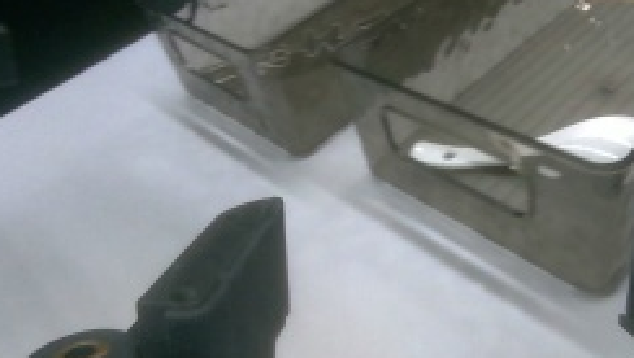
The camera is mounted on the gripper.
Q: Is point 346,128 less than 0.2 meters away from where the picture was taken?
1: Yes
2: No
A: 2: No
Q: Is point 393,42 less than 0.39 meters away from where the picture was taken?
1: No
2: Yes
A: 2: Yes
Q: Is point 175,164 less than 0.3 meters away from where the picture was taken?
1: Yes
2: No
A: 2: No
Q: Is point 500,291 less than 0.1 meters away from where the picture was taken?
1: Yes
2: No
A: 2: No
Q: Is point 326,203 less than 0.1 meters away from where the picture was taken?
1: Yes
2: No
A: 2: No
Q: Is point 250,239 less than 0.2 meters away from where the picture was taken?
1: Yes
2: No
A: 1: Yes
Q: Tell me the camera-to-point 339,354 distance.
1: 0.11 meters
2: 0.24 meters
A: 2: 0.24 meters
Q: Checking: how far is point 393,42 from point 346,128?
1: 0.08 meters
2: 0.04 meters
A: 1: 0.08 meters
